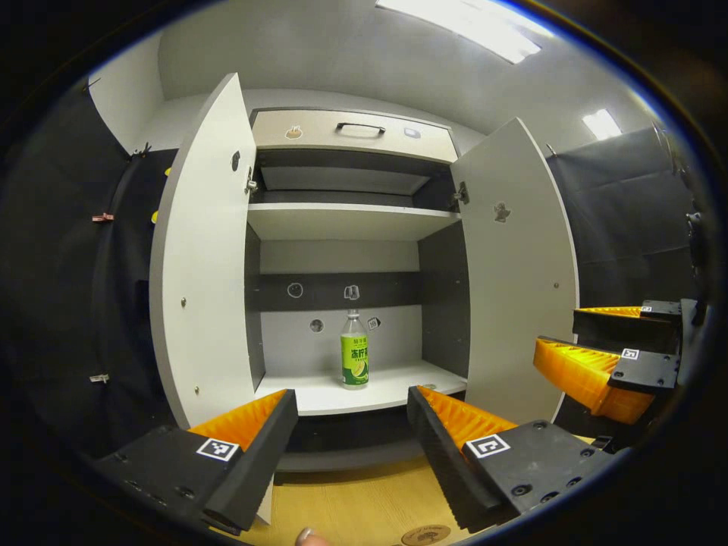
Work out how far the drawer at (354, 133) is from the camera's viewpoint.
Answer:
48 cm.
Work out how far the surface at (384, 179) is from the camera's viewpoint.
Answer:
65 cm.
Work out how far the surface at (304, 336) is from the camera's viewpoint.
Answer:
66 cm.
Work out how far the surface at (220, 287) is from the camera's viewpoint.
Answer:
28 cm.
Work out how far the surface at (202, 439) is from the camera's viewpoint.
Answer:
6 cm.
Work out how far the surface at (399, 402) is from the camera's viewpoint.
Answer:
45 cm.
